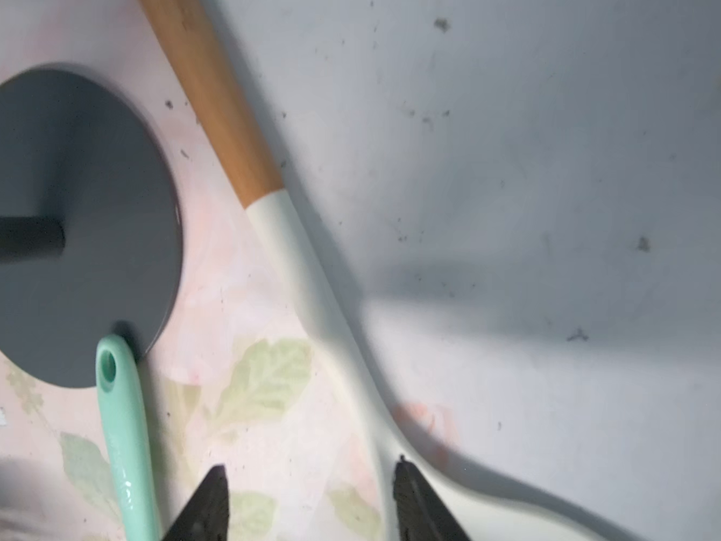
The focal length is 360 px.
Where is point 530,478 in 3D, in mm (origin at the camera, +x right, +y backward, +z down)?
(59, -141, 69)

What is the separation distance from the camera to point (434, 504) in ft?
0.265

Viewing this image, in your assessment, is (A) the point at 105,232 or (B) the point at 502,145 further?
(A) the point at 105,232

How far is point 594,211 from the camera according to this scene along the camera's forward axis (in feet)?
0.423

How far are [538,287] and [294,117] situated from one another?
10.3cm

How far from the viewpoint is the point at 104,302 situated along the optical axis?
0.156 meters

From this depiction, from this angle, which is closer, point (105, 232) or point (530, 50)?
point (530, 50)

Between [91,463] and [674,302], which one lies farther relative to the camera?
[91,463]

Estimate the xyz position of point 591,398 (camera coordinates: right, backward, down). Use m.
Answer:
(0.075, -0.135, 0.040)

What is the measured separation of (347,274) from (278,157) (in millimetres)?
50

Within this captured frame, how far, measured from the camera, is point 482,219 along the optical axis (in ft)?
0.437

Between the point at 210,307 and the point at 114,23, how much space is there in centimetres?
12.2

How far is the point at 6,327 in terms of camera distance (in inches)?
6.48

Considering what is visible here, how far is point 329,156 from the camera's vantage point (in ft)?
0.450

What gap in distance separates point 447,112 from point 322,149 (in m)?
0.045

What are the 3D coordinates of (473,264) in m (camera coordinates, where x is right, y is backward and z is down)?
(0.038, -0.135, -0.002)

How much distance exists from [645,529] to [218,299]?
6.71 inches

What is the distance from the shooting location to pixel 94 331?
0.521ft

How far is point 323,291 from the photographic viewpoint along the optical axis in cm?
13.8

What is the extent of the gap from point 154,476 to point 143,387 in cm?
4.3

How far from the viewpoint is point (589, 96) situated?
0.125 m
